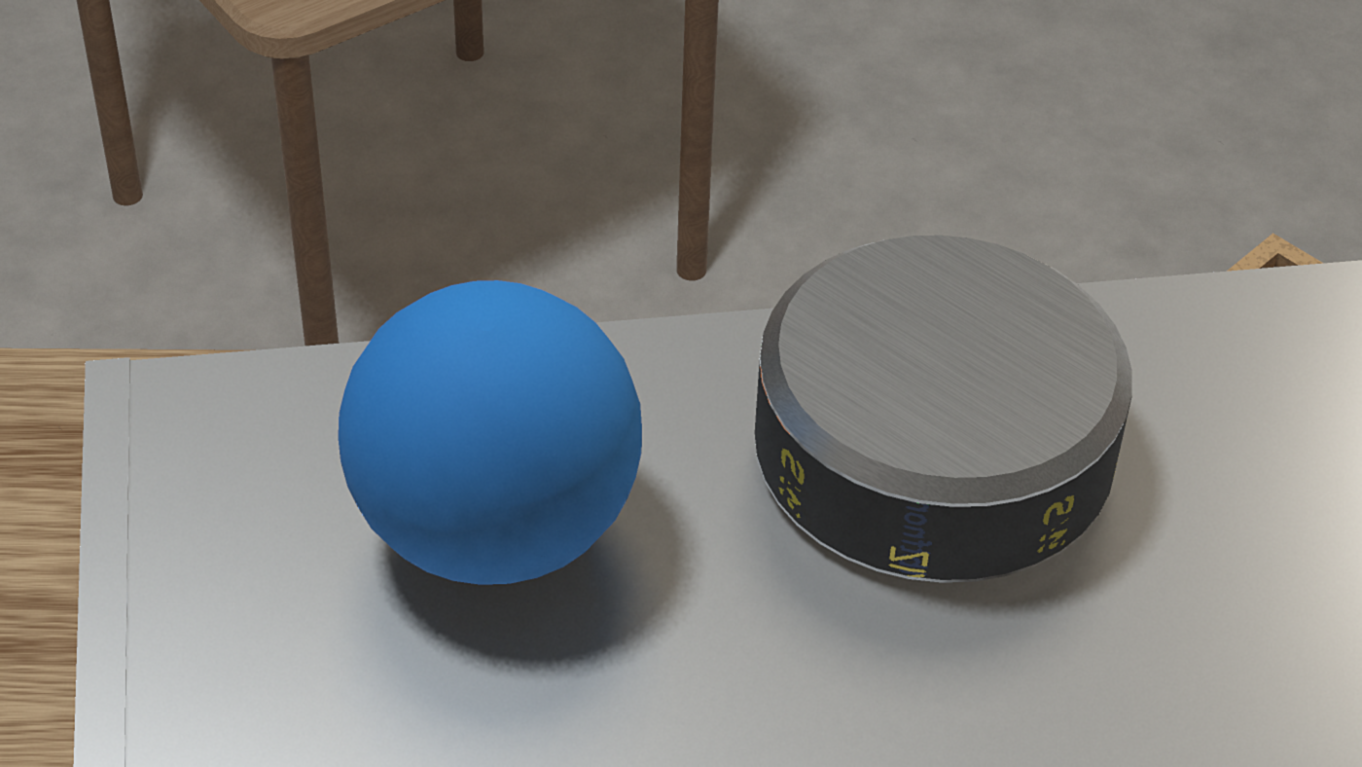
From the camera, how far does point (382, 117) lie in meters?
2.479

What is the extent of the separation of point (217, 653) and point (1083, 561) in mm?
196

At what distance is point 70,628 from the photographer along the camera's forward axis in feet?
4.145

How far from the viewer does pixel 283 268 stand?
91.75 inches

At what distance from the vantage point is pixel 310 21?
1848 mm

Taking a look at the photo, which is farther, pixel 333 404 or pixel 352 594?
pixel 333 404

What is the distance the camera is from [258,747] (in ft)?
1.774

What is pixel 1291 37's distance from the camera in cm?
260.0

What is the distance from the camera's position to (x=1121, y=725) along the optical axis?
55.0 cm

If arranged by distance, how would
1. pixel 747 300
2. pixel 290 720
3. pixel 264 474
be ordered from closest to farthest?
pixel 290 720 → pixel 264 474 → pixel 747 300

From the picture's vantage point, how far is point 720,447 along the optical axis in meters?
0.603

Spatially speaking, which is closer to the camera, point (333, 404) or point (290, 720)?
point (290, 720)

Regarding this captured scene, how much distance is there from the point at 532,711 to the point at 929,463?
0.333 ft

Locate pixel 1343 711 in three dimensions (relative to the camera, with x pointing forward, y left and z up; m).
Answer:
(0.554, -0.144, -0.071)

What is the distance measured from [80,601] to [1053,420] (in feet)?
0.722

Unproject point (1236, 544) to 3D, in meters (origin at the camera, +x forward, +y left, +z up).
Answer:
(0.587, -0.128, -0.037)

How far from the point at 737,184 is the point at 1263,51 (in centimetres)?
57.9
